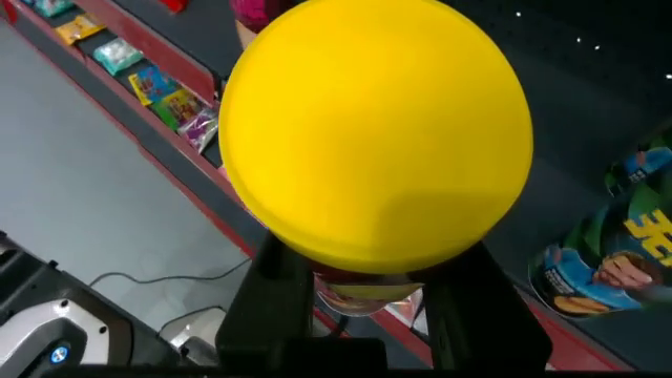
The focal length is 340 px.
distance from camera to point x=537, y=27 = 0.42 metres
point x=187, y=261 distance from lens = 1.24 metres
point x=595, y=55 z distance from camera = 0.40 metres
